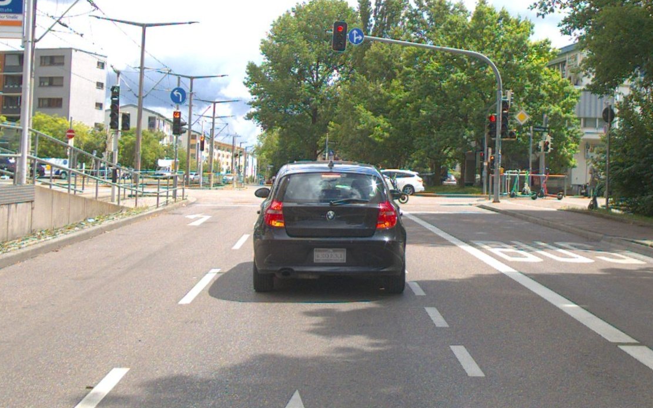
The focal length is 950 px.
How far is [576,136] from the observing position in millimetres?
62118

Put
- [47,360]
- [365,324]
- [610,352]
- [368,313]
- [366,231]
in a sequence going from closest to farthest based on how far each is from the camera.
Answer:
[47,360] → [610,352] → [365,324] → [368,313] → [366,231]

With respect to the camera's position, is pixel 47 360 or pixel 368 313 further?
pixel 368 313

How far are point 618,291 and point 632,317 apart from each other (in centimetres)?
192

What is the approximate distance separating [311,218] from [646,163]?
18.5m

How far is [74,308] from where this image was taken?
9.56 meters

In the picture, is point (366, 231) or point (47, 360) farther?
point (366, 231)

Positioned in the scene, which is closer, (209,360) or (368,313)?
(209,360)

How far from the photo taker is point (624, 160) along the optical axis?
27088 mm

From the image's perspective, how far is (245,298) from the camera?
1016 centimetres

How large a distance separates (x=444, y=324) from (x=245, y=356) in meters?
2.29

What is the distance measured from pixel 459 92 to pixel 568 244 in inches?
2036

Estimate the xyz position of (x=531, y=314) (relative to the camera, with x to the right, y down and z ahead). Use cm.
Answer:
(202, 104, 936)

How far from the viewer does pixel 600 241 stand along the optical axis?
18.6m

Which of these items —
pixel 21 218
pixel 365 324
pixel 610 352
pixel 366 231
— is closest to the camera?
pixel 610 352

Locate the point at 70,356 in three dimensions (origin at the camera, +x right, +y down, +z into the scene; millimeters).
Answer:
(-1925, 1090, 7270)

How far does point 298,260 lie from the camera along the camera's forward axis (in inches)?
394

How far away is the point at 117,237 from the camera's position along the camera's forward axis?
17.6 meters

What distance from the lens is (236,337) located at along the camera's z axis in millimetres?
8020

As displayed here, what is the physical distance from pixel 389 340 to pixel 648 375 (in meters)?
2.14

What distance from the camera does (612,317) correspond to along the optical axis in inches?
365

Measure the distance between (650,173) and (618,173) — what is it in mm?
2331

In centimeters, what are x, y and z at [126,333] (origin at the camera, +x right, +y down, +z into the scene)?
(-172, 106, 825)
